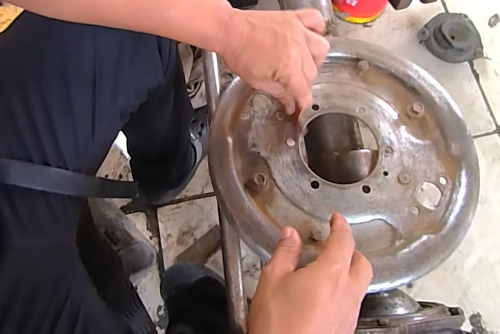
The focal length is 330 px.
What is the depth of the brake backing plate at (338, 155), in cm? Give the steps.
Edge pixels: (208, 165), (478, 165)
True size ≈ 31.8 cm
Size in pixels = 478 − 208 = 270 px
Depth = focal length × true size / size in pixels = 330 × 31.8 / 270 = 38.9 cm
